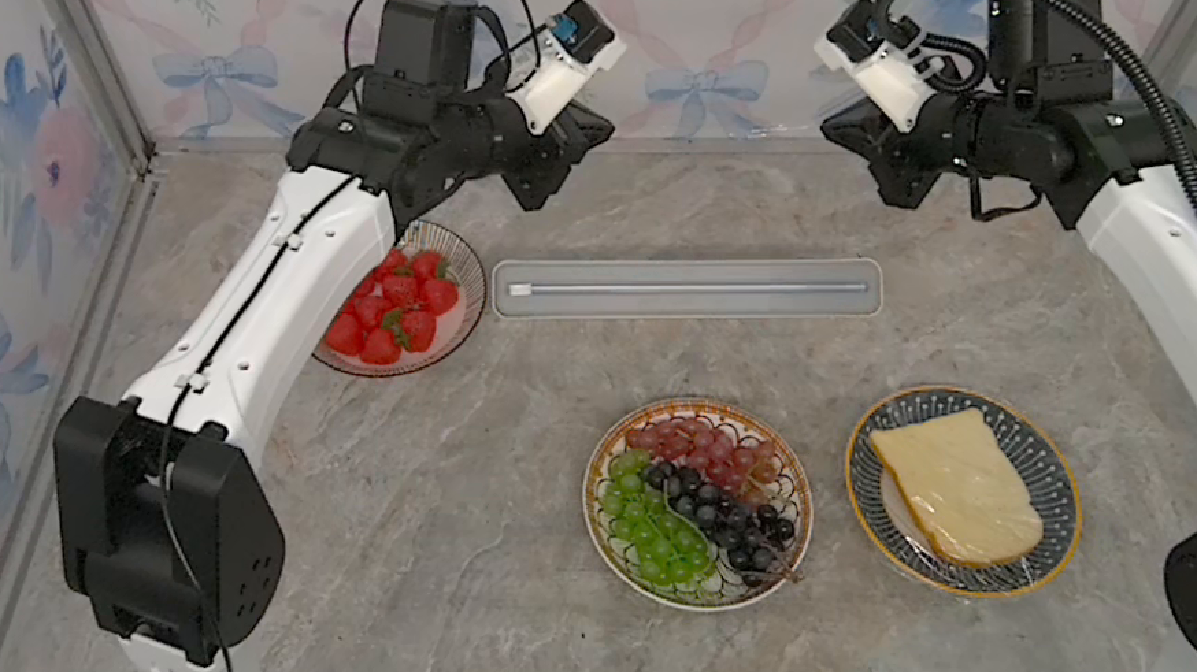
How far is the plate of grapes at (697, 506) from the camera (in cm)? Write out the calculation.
Opposite edges: (580, 506), (814, 506)
Physical span ≈ 21.0 cm
Span in pixels = 814 - 580 = 234 px
Focal length ≈ 1020 px
Depth = focal length * physical span / span in pixels = 1020 * 21.0 / 234 = 91.5 cm
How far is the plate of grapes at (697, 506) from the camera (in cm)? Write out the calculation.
Opposite edges: (697, 398), (697, 613)
Physical span ≈ 19.7 cm
Span in pixels = 613 - 398 = 215 px
Depth = focal length * physical span / span in pixels = 1020 * 19.7 / 215 = 93.5 cm
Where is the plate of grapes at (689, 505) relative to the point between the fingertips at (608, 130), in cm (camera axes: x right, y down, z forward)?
7.4, 32.0, 7.4
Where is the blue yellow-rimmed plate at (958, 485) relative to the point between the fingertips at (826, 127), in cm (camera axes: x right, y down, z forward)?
14.1, 31.0, 9.2
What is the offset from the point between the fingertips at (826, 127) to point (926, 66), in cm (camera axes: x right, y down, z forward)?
3.6, -2.7, -12.7
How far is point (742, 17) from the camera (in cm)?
113.4
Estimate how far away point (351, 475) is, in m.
0.97
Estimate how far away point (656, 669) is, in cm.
85.6
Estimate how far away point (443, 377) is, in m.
1.03
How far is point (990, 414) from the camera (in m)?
0.97
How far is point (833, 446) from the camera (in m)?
0.98
